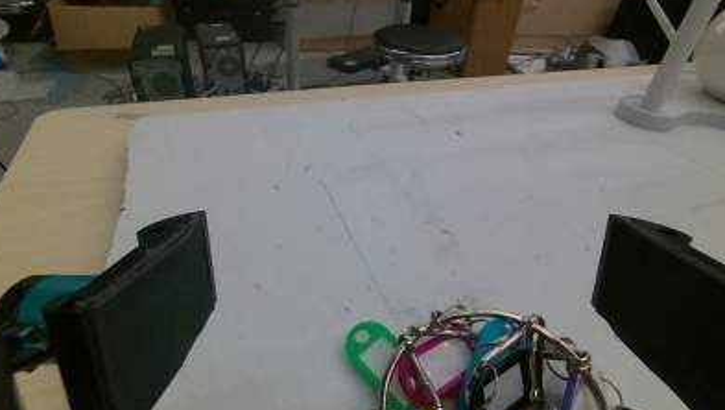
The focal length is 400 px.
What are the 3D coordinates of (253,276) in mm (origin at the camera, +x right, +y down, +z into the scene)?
(-60, 39, 221)

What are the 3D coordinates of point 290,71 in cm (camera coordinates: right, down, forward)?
(-32.4, -60.1, 180.2)

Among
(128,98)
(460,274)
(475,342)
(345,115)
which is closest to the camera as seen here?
(475,342)

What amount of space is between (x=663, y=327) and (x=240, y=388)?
15.6 centimetres

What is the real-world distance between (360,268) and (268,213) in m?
0.08

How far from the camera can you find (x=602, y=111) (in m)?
0.44

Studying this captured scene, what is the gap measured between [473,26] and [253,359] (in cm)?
232.4

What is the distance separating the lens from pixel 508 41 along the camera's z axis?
2.26 m

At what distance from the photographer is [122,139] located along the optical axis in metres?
0.36

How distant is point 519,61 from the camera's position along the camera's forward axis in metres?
2.50

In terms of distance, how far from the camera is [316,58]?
2424 millimetres

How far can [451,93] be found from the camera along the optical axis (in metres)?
0.45

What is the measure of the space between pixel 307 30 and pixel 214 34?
1.581 feet

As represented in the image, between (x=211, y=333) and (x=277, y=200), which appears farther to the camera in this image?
(x=277, y=200)

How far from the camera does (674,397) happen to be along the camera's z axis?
7.11 inches

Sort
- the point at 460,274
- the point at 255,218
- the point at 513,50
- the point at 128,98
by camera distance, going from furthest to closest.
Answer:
the point at 513,50
the point at 128,98
the point at 255,218
the point at 460,274

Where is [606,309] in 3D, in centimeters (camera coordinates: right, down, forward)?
(5.4, 2.3, 8.8)

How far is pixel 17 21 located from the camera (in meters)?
2.22

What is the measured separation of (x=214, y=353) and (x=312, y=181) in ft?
0.47

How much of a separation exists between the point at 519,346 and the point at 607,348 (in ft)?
0.22

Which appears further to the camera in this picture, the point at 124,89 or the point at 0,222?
the point at 124,89

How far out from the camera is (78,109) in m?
0.40

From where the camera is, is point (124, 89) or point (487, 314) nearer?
point (487, 314)
